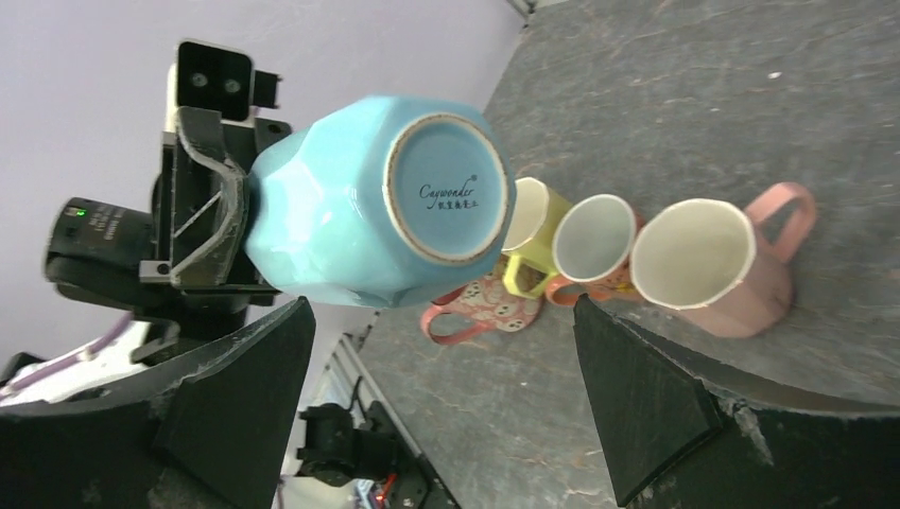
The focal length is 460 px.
* **the peach-handled mug near (x=710, y=273) measured width:** 0.12 m
* **larger camera distance the pink mug near (x=498, y=310) or the light blue floral mug near (x=385, y=185):** the pink mug
* **more remote of the yellow-handled mug near (x=541, y=207) and the peach-handled mug near (x=710, y=273):** the yellow-handled mug
